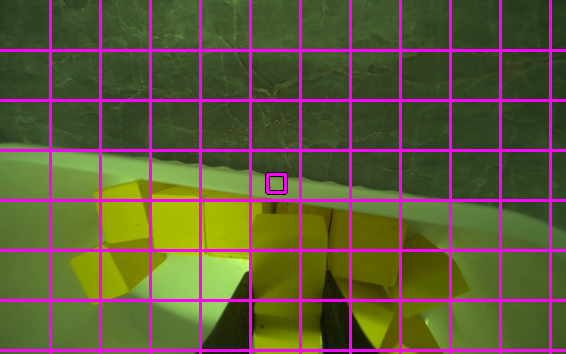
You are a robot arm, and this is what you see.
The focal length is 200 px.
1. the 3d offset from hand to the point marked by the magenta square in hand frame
I'd say 0.3 cm to the left, 6.0 cm up and 1.3 cm back.
